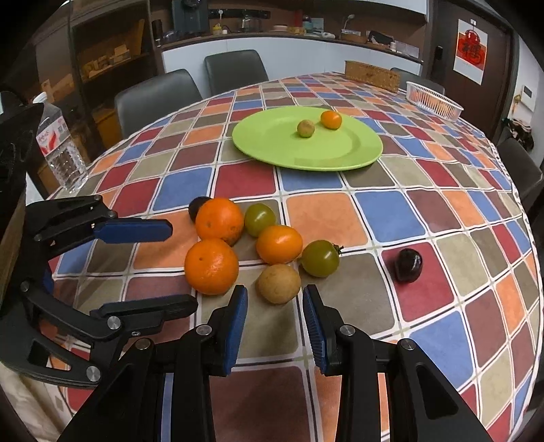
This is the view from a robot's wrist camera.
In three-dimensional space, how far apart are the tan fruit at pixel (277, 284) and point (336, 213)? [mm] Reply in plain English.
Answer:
Approximately 102 mm.
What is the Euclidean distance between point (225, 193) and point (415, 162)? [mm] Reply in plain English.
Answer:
I get 290 mm.
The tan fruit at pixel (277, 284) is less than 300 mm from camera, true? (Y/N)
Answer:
Y
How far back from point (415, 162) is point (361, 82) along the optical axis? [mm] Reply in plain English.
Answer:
428 mm behind.
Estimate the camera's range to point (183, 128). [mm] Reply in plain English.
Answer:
Its depth is about 357 mm.
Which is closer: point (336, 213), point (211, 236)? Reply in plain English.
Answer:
Closer: point (211, 236)
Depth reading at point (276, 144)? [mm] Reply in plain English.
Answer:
Roughly 275 mm from the viewpoint.
